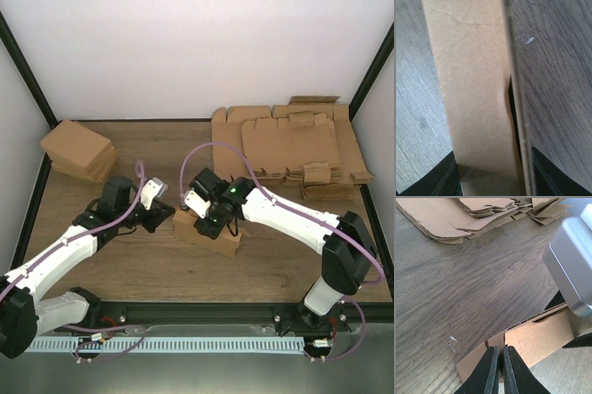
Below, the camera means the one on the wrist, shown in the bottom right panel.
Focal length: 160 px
Q: By how much, and which way, is the paper box seen at (543, 337) off to the side of the gripper (cm)? Return JSON. Use signs: + is right.
A: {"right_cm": 3.6}
Q: Along the gripper's pointing direction, how far is the fingertip plane from the paper box seen at (543, 337) (cm)? Return JSON.
A: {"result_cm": 3.6}
